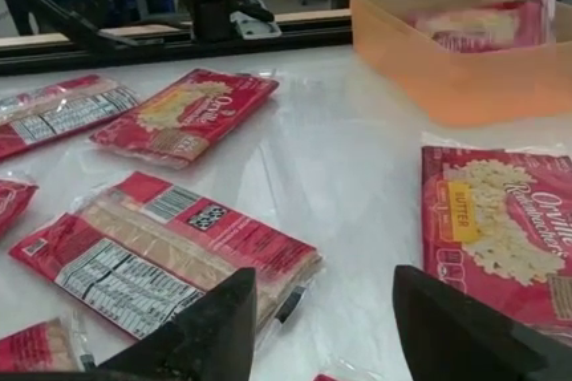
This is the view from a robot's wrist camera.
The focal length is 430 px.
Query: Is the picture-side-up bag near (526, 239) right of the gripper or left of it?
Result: right
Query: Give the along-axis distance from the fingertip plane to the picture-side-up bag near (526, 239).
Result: approx. 124 mm
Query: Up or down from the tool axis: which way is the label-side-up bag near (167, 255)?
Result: down
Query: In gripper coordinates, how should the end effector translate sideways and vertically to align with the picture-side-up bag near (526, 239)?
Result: right: 127 mm, down: 45 mm
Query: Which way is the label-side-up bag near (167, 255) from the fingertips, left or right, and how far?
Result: left: 76 mm
